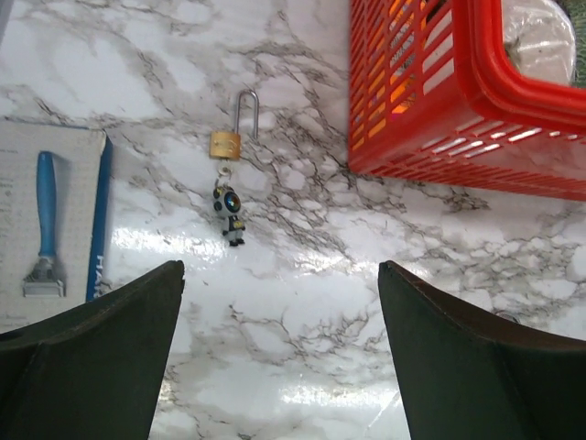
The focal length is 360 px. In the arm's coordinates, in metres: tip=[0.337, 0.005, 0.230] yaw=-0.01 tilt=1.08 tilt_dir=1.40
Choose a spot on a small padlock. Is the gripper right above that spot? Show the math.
Small padlock: at (224, 142)
Spot straight below the gripper: (228, 282)
Error right in the image ≈ -0.008 m
Error up in the image ≈ 0.136 m
Image right, in the arm's axes = (cos(yaw), sin(yaw)) = (cos(-0.01), sin(-0.01)) = (1.000, -0.010)
Image up, in the arm's axes = (-sin(yaw), cos(yaw)) = (0.010, 1.000)
Move = error right * image right + error up * image up = -0.008 * (1.000, -0.010) + 0.136 * (0.010, 1.000) = (-0.007, 0.136) m
New position = tip + move = (0.337, 0.005) + (-0.007, 0.136) = (0.330, 0.141) m
Distance to move = sqrt((-0.007)^2 + 0.136^2) = 0.136 m
Lined up (within 0.02 m)? 0.136 >= 0.02, so no
